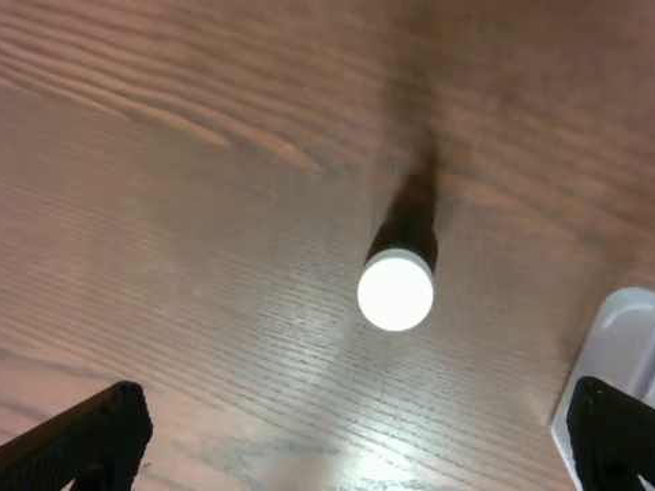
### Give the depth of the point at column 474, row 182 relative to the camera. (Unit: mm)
264mm.

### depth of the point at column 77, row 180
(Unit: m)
0.310m.

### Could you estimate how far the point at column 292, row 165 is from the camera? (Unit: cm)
28.2cm.

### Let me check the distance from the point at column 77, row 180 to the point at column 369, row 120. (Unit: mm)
203mm.

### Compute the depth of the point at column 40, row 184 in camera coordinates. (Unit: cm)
31.5cm.

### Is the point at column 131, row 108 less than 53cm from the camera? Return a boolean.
True

